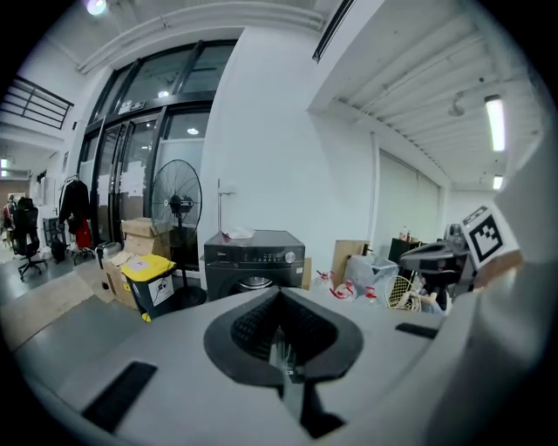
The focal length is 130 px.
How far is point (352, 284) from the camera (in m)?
1.35
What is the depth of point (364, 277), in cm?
134.4
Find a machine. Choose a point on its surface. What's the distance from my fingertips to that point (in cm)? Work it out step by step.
Where the fingertips would meet: pixel (287, 283), depth ≈ 11.0 cm
Machine: pixel (254, 261), depth ≈ 71.8 cm
Forward = object depth - fingertip depth = 71.8 - 11.0 = 60.8 cm
Right of the fingertips ≈ -14.7 cm
Down from the fingertips ≈ 16.6 cm
Straight-line distance = sqrt(forward^2 + right^2 + down^2) = sqrt(60.8^2 + (-14.7)^2 + 16.6^2) = 64.7 cm
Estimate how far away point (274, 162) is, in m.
1.42
